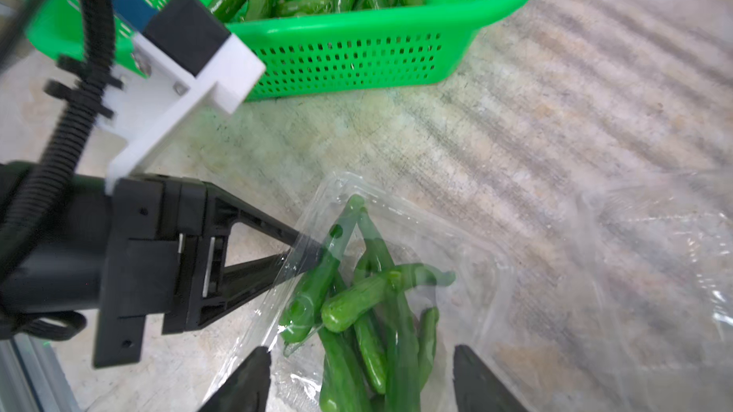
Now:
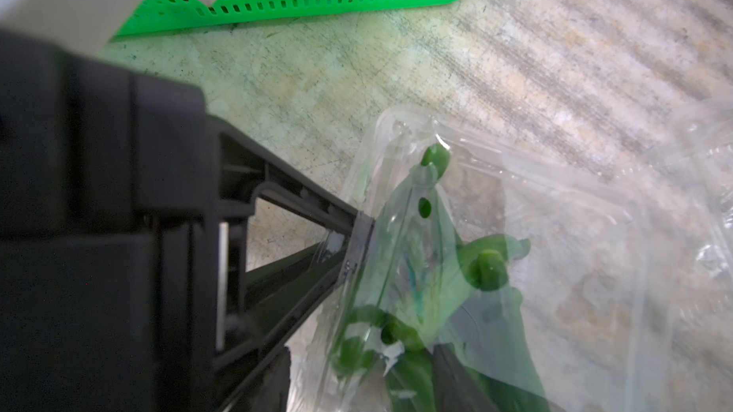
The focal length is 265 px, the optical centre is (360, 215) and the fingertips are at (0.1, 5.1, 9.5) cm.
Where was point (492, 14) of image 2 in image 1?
[472, 89]
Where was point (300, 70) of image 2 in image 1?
[317, 129]
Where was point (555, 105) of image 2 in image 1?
[517, 165]
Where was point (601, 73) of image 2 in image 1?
[565, 141]
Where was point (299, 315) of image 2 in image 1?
[254, 292]
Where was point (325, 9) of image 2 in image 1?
[339, 87]
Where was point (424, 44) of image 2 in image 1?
[411, 112]
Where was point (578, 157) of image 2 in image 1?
[530, 210]
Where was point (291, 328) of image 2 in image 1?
[248, 298]
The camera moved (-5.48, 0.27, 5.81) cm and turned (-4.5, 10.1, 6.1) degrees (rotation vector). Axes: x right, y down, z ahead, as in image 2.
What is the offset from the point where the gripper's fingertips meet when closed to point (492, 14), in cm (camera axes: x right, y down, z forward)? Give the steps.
Match in image 1: (472, 89)
Lens distortion: small
With the camera's turn undone = (472, 89) rotated by (4.5, -10.1, -6.1) degrees = (409, 61)
Shift in x = 409 - 492 = -83 px
Pixels from centre = 409 - 360 = 49 px
Depth = (focal length × move right - pixels from centre × move ahead) / shift = (265 × (-5.48) - 49 × 5.81) / (-83) = (-1452.2 - 284.69) / (-83) = -1736.89 / (-83) = 20.9 cm
Right of the camera ≈ 10.4 cm
Down from the camera ≈ -14.8 cm
Offset = (right, down, depth) - fingertips = (10.4, -14.8, 20.9) - (0.1, 5.1, 9.5) = (10.3, -19.9, 11.4) cm
Between the fingers? no
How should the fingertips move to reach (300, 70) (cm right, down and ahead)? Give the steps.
Match in image 1: (317, 129)
Lens distortion: small
With the camera's turn undone = (317, 129) rotated by (4.5, -10.1, -6.1) degrees = (254, 108)
Shift in x = 254 - 300 = -46 px
Pixels from centre = 254 - 360 = -106 px
Depth = (focal length × move right - pixels from centre × move ahead) / shift = (265 × (-5.48) - (-106) × 5.81) / (-46) = (-1452.2 - (-615.86)) / (-46) = -836.34 / (-46) = 18.2 cm
Right of the camera ≈ -4.1 cm
Down from the camera ≈ -9.3 cm
Offset = (right, down, depth) - fingertips = (-4.1, -9.3, 18.2) - (0.1, 5.1, 9.5) = (-4.2, -14.4, 8.7) cm
Between the fingers? no
